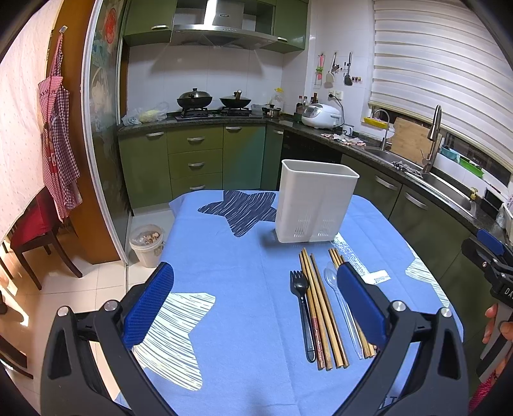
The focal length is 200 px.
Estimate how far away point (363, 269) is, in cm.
34.1
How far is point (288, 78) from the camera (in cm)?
188.5
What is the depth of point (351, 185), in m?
0.335
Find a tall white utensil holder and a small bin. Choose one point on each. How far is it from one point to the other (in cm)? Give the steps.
Tall white utensil holder: at (316, 191), depth ~ 33.5 cm
Small bin: at (148, 246), depth ~ 107.4 cm
Offset across the image ~ 80.0 cm
Depth offset = 107.4 - 33.5 = 73.9 cm
Total distance = sqrt(offset across the image**2 + depth offset**2) = sqrt(80.0**2 + 73.9**2) = 108.9 cm
